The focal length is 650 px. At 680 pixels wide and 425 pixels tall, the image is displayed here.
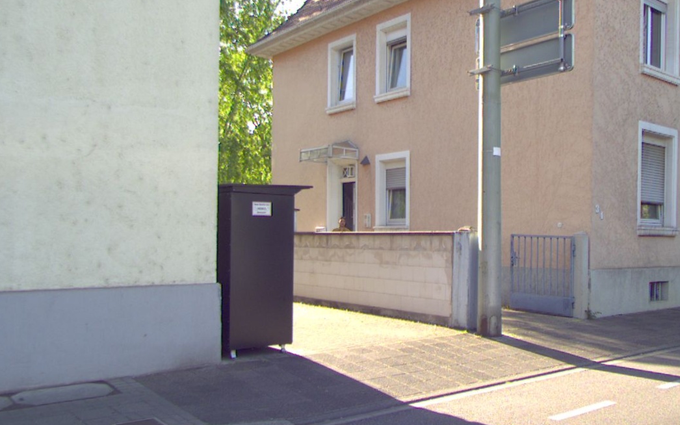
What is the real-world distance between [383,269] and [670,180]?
721 cm

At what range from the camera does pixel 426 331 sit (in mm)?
9273

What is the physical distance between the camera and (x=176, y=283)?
6.98 meters

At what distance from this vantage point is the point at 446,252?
1018 centimetres

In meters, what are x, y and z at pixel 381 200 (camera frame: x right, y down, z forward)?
(1.10, -0.30, 16.92)

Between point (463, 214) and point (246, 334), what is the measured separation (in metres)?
8.12

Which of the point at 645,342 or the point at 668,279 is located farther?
the point at 668,279

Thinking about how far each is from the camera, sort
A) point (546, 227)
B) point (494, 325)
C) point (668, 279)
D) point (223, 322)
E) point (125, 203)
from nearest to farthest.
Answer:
point (125, 203) < point (223, 322) < point (494, 325) < point (546, 227) < point (668, 279)

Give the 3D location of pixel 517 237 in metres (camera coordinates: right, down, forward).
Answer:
(3.69, 0.51, 13.26)

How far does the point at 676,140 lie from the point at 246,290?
1086 cm

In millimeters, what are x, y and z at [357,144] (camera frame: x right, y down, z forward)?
(496, -1773, 17629)

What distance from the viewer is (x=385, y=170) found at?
16914mm

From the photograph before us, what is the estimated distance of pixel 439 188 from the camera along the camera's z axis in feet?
49.6

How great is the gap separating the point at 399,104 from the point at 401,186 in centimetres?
205

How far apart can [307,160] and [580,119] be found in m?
9.34

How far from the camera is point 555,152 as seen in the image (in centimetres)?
1258

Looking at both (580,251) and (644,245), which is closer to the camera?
(580,251)

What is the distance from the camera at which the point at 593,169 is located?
1190 centimetres

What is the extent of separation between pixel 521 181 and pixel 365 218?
5222 millimetres

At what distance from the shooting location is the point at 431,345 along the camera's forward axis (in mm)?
8473

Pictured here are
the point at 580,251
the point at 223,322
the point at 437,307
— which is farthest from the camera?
the point at 580,251

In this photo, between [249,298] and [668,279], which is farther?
[668,279]

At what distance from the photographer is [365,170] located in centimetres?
1736
